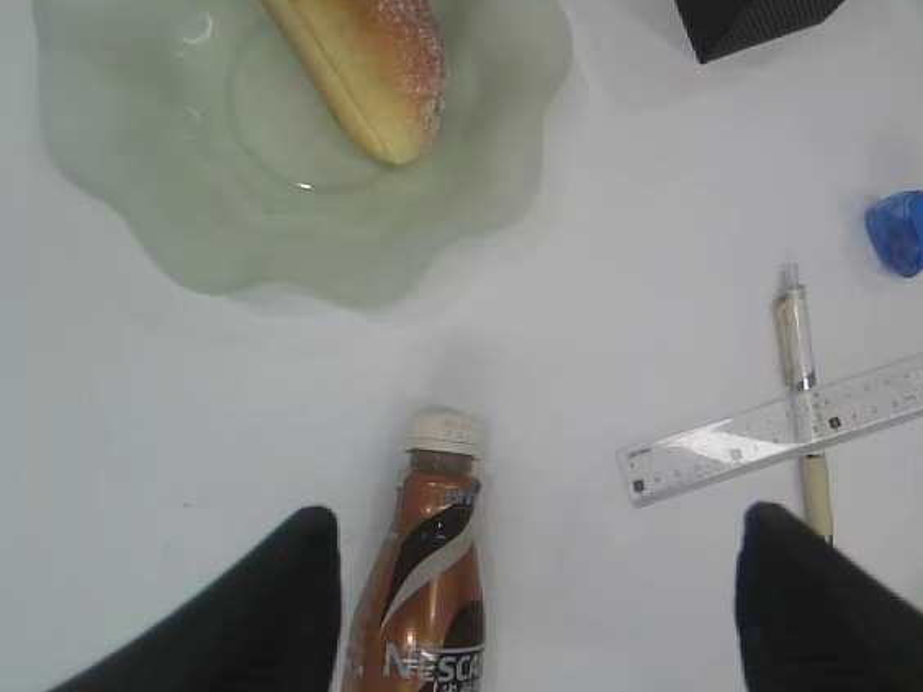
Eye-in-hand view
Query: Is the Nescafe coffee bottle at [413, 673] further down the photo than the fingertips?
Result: yes
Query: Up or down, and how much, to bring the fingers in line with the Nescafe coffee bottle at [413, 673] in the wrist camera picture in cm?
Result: 16.2 cm down
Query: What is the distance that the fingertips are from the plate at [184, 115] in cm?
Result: approximately 32.9 cm
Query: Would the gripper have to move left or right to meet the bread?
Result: left
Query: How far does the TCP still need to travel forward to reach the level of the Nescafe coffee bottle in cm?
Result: approximately 15.3 cm
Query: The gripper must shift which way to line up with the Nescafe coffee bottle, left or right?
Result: left
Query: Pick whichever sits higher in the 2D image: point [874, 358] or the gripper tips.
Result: point [874, 358]
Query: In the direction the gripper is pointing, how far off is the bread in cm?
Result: approximately 25.6 cm
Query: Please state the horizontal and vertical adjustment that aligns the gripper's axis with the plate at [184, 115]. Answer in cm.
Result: 16.1 cm left; 4.0 cm up
